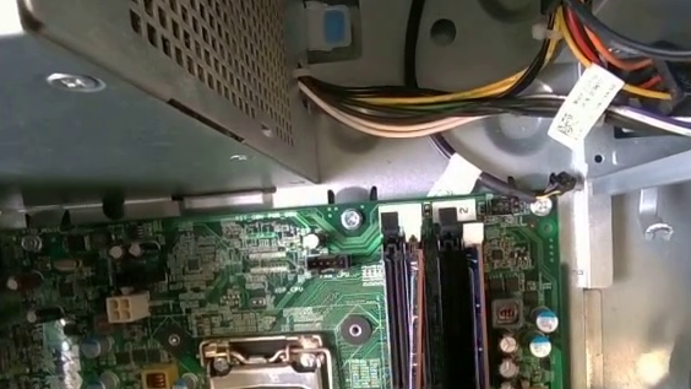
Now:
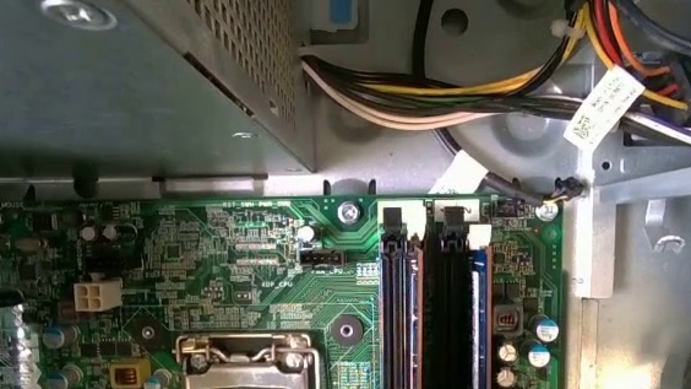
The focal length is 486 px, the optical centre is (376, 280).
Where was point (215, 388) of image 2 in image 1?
[236, 388]
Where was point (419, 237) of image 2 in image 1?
[417, 238]
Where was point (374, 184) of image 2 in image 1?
[375, 191]
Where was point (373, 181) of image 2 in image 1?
[374, 187]
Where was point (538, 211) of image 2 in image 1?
[532, 207]
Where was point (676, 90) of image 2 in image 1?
[660, 81]
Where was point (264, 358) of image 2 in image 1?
[279, 359]
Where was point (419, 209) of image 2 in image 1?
[417, 212]
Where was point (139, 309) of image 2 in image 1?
[165, 319]
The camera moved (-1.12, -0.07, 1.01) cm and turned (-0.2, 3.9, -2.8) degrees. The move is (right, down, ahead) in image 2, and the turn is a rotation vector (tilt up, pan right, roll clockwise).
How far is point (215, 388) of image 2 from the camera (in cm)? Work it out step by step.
In image 1: (236, 388)
Lens distortion: small
With the camera's turn undone = (236, 388) rotated by (0.2, -3.9, 2.8) degrees = (194, 381)
Disparity in x = 194 - 215 = -21 px
Pixels from centre = 194 - 376 = -182 px
Depth = (focal length * move right - pixels from centre * move ahead) / disparity = (486 * (-1.12) - (-182) * 1.01) / (-21) = (-544.32 - (-183.82)) / (-21) = -360.5 / (-21) = 17.2 cm
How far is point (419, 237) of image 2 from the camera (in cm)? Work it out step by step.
In image 1: (417, 238)
Lens distortion: small
With the camera's turn undone = (417, 238) rotated by (0.2, -3.9, 2.8) degrees = (386, 238)
Disparity in x = 386 - 419 = -33 px
Pixels from centre = 386 - 376 = 10 px
Depth = (focal length * move right - pixels from centre * move ahead) / disparity = (486 * (-1.12) - 10 * 1.01) / (-33) = (-544.32 - 10.1) / (-33) = -554.42 / (-33) = 16.8 cm
